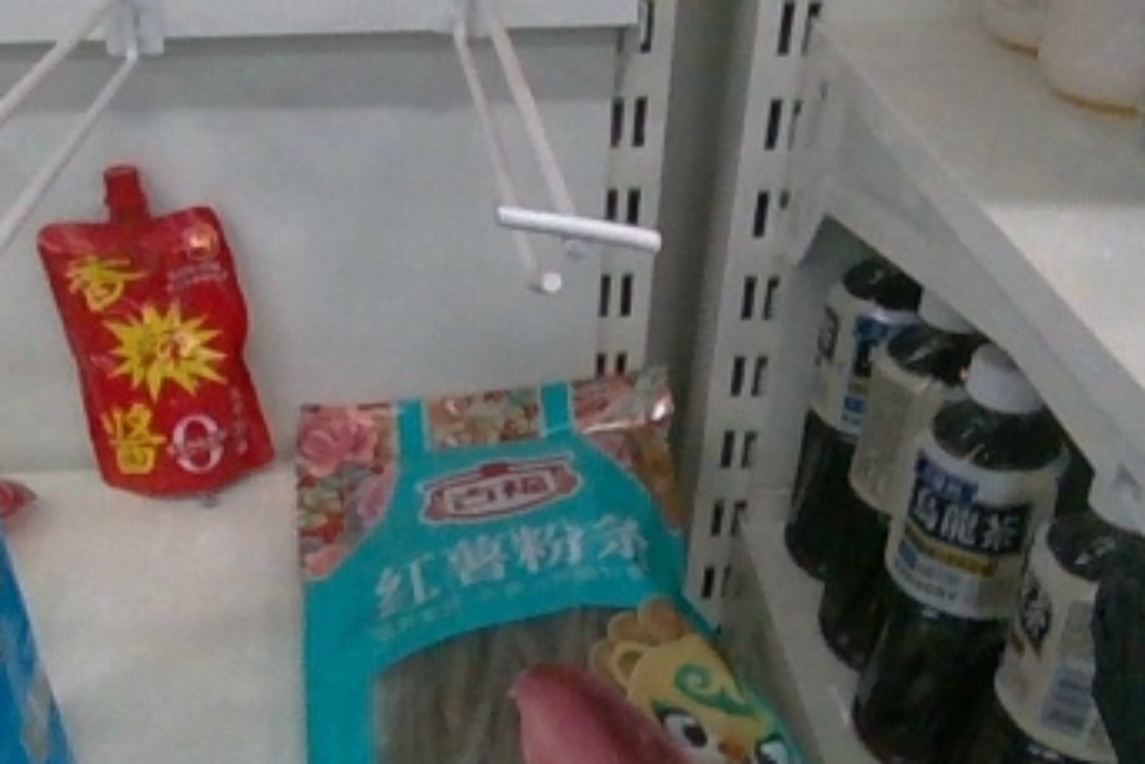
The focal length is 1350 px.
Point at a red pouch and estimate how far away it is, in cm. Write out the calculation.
Position in the image: (155, 338)
Edge pixels: (111, 168), (202, 492)
Apparent size = √((202 - 111)² + (492 - 168)²) = 337 px
Physical size ≈ 17.9 cm
Depth = focal length × physical size / apparent size = 1350 × 17.9 / 337 = 71.7 cm
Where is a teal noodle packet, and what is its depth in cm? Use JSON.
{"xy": [585, 735], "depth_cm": 50.9}
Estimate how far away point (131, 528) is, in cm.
70.5
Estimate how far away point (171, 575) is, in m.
0.67
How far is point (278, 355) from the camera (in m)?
0.72
